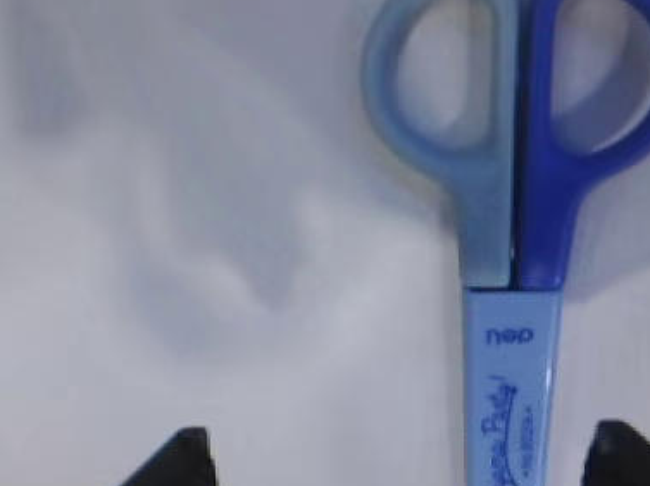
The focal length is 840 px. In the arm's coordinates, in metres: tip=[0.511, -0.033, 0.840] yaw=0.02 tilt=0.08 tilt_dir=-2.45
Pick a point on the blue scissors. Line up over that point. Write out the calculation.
Blue scissors: at (516, 295)
Where the gripper would land: (403, 298)
Offset right in the picture ≈ 0.020 m
Offset up in the picture ≈ 0.005 m
Picture right, in the arm's axes = (cos(yaw), sin(yaw)) = (cos(0.02), sin(0.02)) = (1.000, 0.020)
Picture up, in the arm's axes = (-sin(yaw), cos(yaw)) = (-0.020, 1.000)
Move = offset right × picture right + offset up × picture up = 0.020 × (1.000, 0.020) + 0.005 × (-0.020, 1.000) = (0.020, 0.005) m
Target = tip + move = (0.511, -0.033) + (0.020, 0.005) = (0.531, -0.028) m
Length of the move = √(0.020² + 0.005²) = 0.021 m
Lined up already (within 0.02 m)? 0.021 ≥ 0.02, so no
